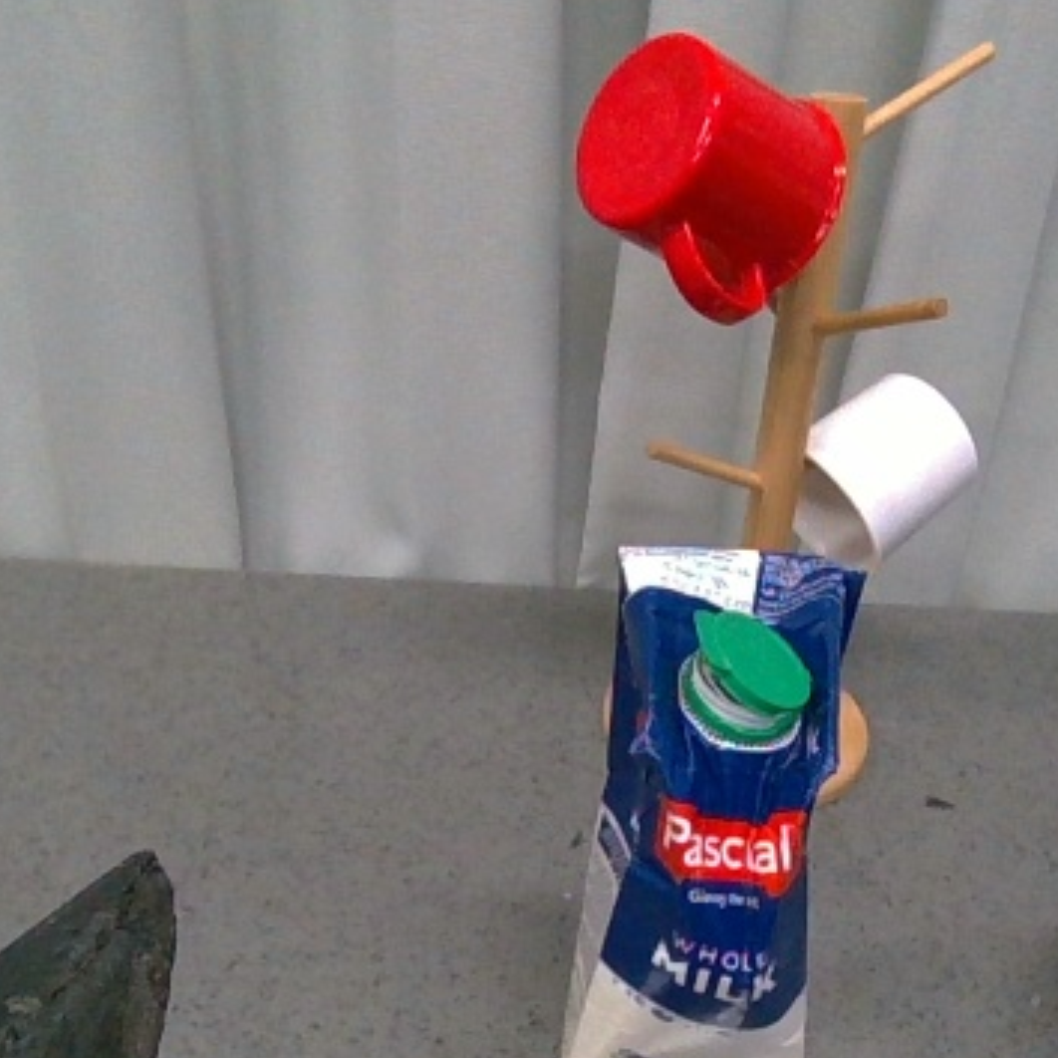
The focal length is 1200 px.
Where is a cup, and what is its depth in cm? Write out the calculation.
Location: (709, 168)
Endpoints: (610, 73), (812, 256)
Size in the image = √((812 - 610)² + (256 - 73)²) = 273 px
Real size ≈ 9.4 cm
Distance = focal length · real size / size in the image = 1200 · 9.4 / 273 = 41.3 cm
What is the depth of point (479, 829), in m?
0.529
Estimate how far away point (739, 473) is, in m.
0.502
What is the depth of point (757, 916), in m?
0.289
